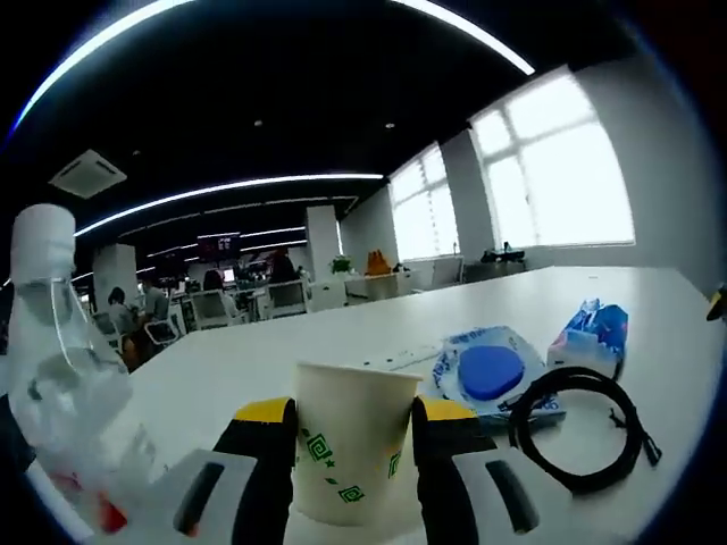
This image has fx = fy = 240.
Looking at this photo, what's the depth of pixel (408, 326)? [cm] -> 55.3 cm
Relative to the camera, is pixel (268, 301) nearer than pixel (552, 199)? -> nope
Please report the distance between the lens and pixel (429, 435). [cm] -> 7.1 cm
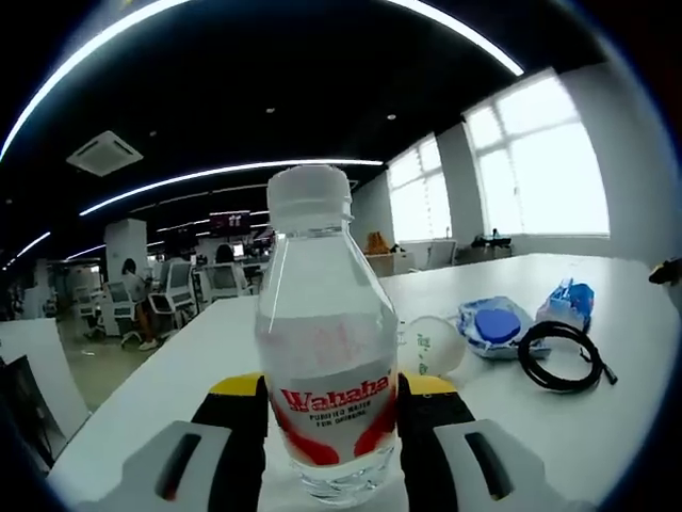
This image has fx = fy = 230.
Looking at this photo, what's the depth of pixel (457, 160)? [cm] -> 239.9 cm
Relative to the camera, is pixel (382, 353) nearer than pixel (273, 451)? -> yep
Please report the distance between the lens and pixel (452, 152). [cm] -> 245.3 cm
